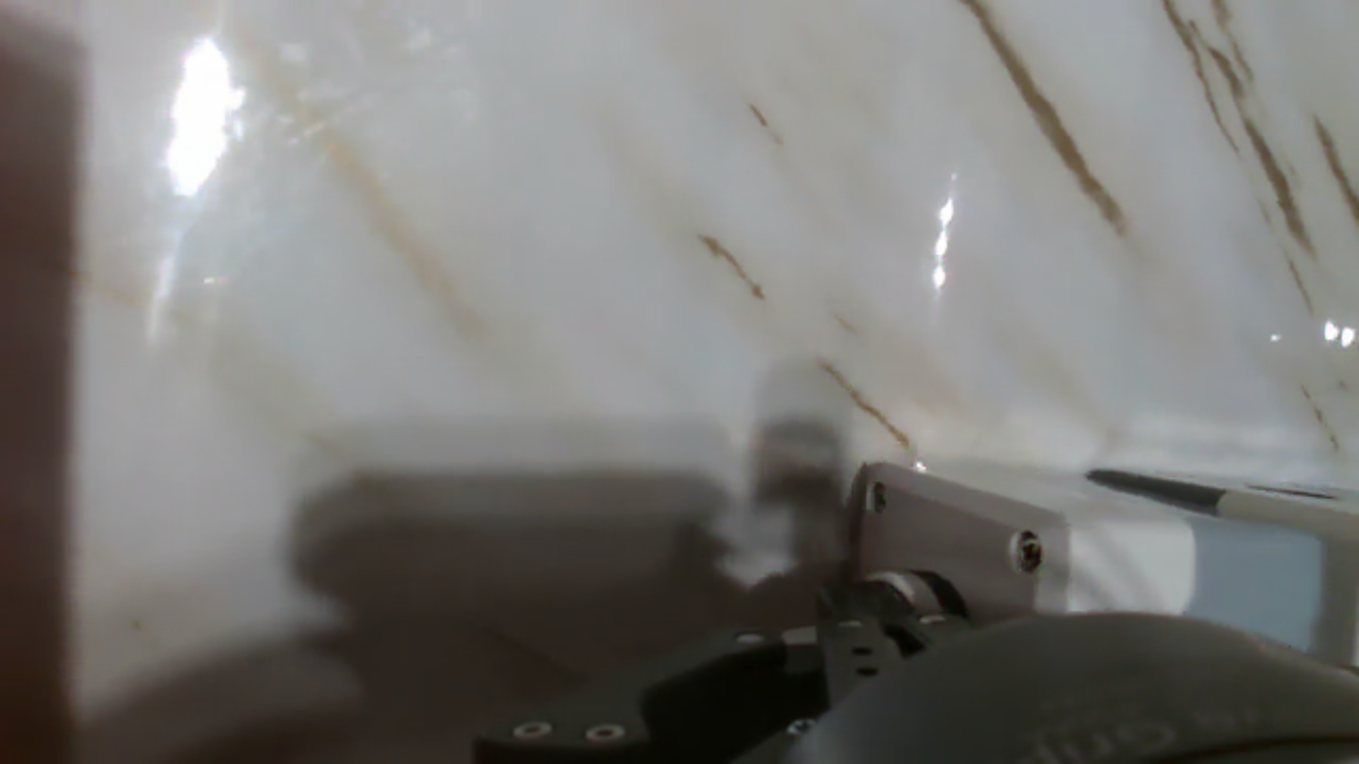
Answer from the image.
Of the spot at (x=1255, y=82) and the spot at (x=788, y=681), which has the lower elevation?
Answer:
spot at (x=1255, y=82)
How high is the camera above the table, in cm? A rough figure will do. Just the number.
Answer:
21
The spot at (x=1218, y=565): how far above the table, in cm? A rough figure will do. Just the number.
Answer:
7
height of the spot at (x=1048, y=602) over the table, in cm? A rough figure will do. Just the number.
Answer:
7
